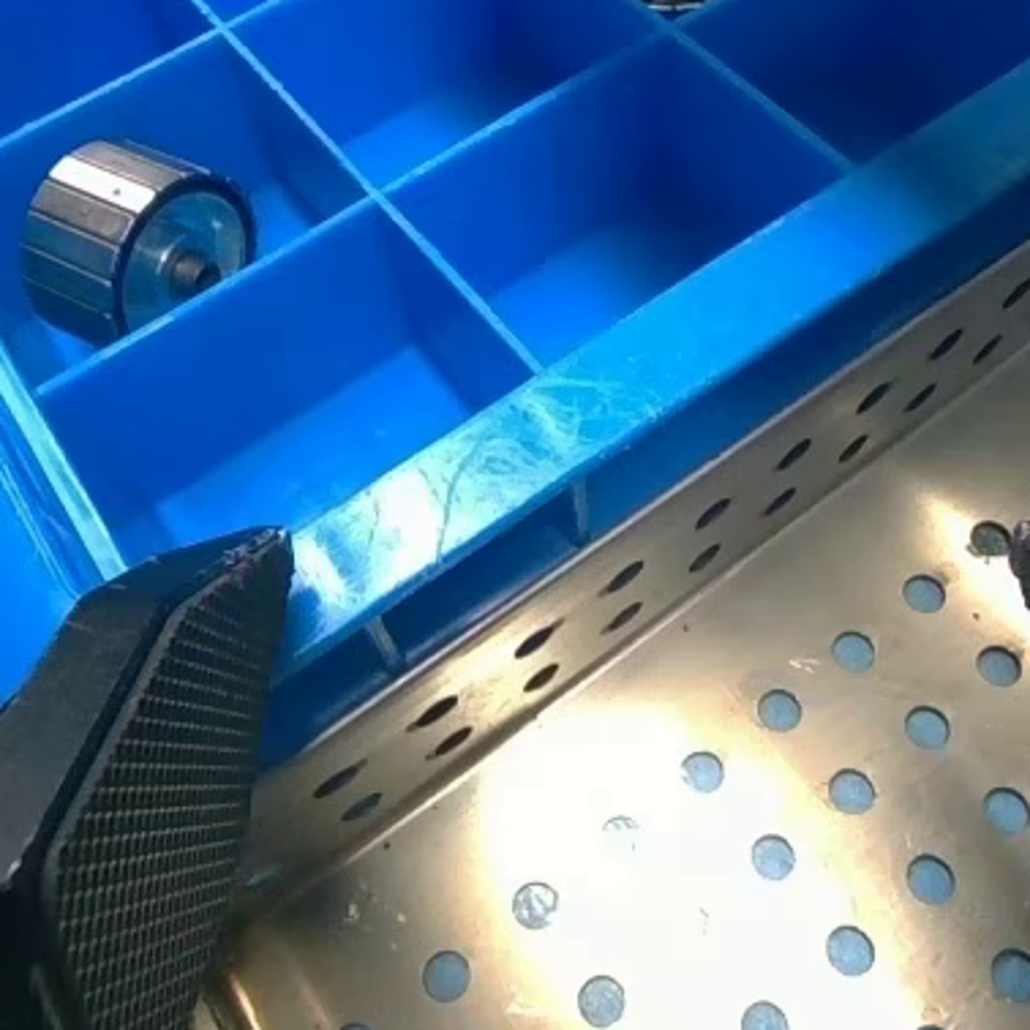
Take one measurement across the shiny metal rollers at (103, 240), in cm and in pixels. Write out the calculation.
Real size ≈ 3.6 cm
Edges: (24, 286), (216, 176)
Apparent size = √((216 - 24)² + (286 - 176)²) = 221 px
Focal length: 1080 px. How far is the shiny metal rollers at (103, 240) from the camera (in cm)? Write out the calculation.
Distance from the camera = focal length · real size / apparent size = 1080 · 3.6 / 221 = 17.6 cm
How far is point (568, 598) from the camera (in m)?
0.136
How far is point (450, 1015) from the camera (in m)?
0.146
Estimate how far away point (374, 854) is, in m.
0.156
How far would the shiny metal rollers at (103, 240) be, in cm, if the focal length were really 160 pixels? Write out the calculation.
Distance from the camera = focal length · real size / apparent size = 160 · 3.6 / 221 = 2.6 cm
